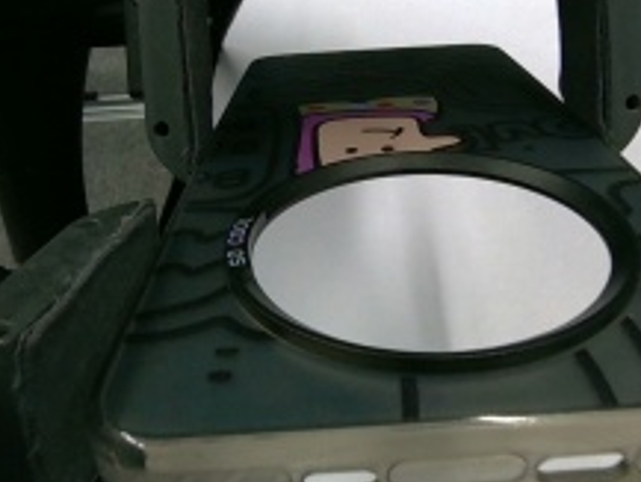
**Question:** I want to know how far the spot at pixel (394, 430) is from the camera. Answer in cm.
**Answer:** It's about 6.2 cm away.

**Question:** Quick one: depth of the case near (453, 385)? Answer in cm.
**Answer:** I'd say 6.5 cm.

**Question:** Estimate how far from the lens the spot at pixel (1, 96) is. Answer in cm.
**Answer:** I'd say 41.6 cm.

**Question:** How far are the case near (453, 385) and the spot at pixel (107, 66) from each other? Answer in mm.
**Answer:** I'd say 1721 mm.

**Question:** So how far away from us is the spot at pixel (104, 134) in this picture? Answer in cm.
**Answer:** 143.6 cm from the camera.

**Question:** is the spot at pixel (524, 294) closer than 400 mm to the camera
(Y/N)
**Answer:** Y.

